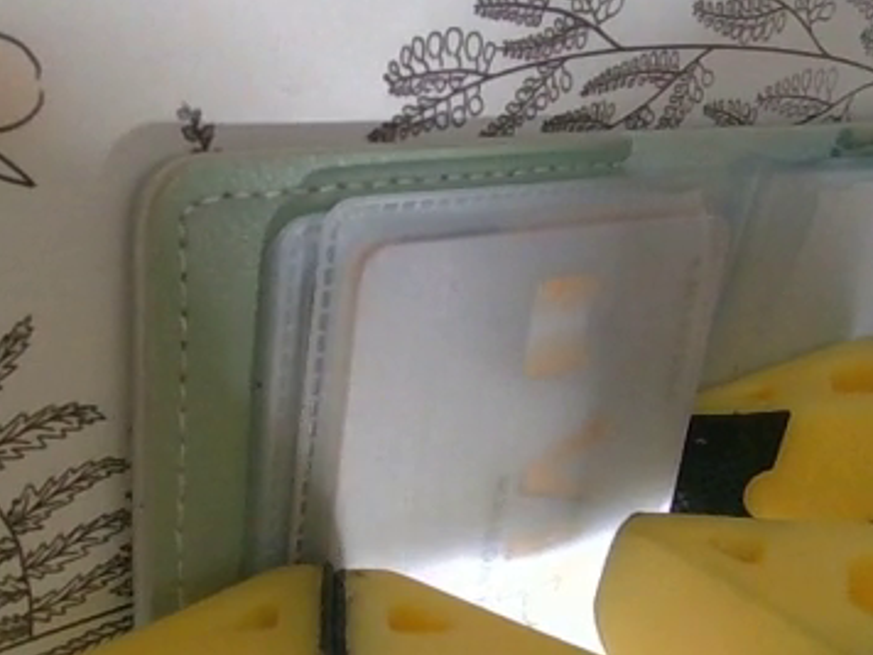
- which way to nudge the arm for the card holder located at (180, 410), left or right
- left
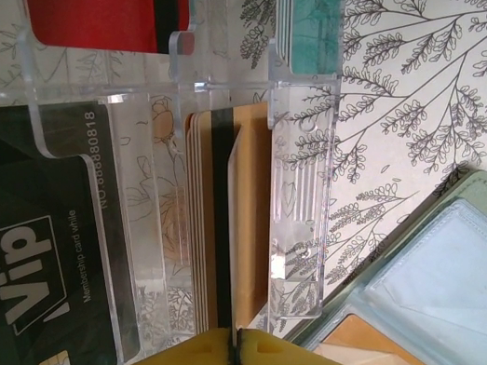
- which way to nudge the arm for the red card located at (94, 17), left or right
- left
